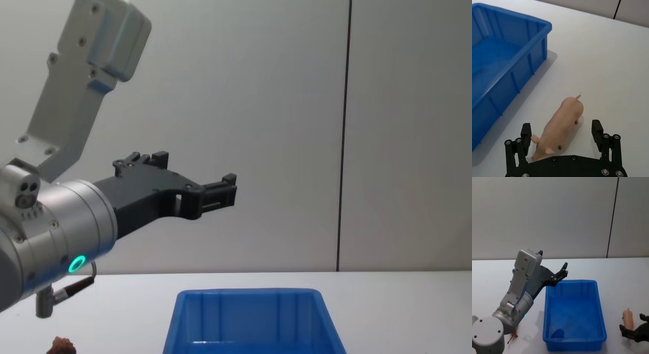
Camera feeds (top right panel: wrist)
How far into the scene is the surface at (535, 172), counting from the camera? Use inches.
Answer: approximately 4.0 inches
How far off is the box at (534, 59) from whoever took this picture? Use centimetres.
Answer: approximately 25.1 centimetres
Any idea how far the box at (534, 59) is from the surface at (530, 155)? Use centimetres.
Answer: approximately 15.1 centimetres
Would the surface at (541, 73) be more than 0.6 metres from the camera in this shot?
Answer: no
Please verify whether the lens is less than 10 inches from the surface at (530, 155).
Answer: yes
